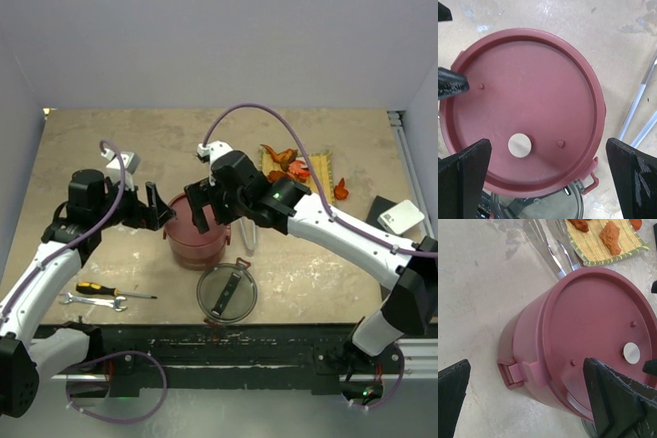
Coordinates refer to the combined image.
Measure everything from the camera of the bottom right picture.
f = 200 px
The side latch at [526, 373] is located 2 centimeters from the end effector's fingertips.
